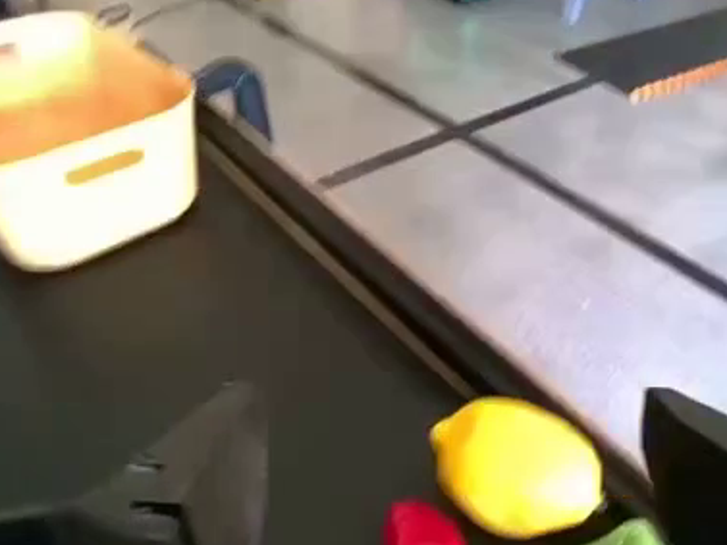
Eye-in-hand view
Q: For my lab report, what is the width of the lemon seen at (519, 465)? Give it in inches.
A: 2.5 in.
